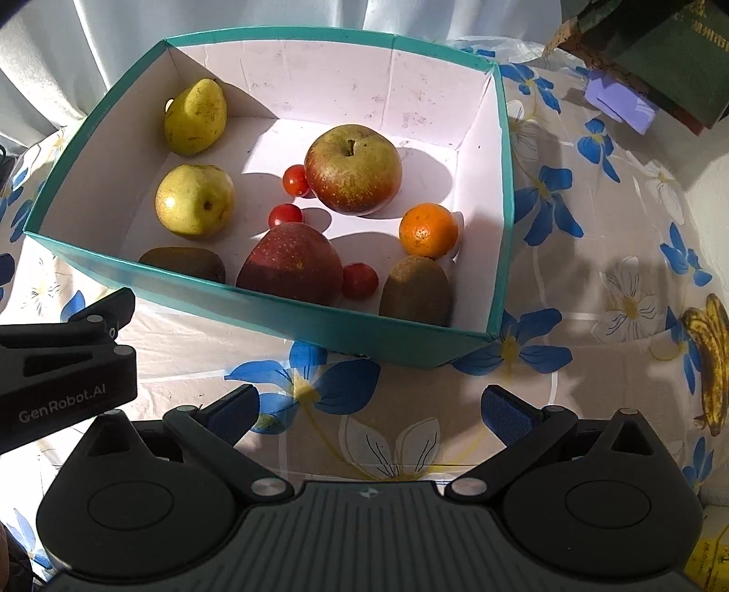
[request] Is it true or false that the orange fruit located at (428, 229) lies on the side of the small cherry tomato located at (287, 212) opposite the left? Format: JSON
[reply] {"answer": "true"}
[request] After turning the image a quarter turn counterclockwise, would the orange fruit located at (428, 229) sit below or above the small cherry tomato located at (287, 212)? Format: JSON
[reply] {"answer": "above"}
